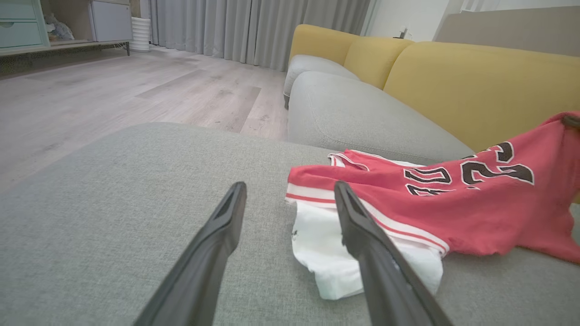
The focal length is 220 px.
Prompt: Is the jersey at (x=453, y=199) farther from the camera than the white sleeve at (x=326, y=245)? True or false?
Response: true

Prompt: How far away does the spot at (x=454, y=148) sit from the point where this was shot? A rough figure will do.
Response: 25 inches

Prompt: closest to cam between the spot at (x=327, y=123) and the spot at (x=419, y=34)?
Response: the spot at (x=327, y=123)

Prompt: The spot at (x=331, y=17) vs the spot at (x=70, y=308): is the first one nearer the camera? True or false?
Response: false

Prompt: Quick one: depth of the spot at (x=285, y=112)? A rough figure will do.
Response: 68 inches

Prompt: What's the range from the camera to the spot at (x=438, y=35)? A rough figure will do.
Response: 60 inches

